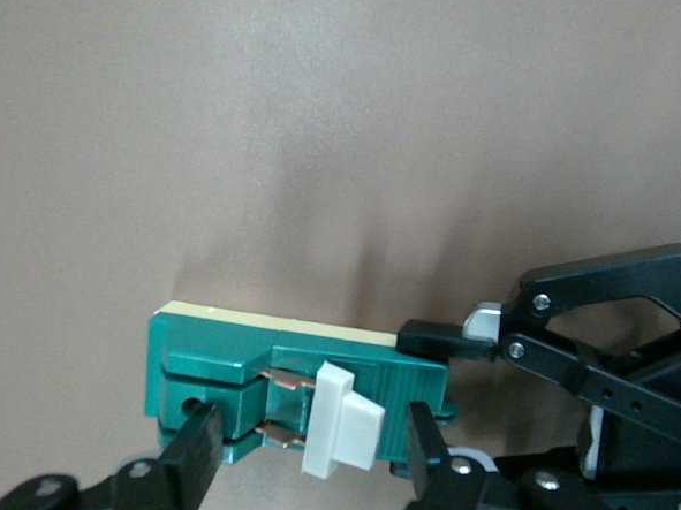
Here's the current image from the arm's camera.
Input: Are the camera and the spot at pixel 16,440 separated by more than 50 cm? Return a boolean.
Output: false
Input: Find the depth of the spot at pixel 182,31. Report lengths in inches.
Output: 6.9 in
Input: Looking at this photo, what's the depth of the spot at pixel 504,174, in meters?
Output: 0.175 m
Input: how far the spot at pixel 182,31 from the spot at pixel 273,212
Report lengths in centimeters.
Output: 7.8 cm
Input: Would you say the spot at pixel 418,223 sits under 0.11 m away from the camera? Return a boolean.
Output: false
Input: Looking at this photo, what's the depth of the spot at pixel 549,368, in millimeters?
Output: 146 mm
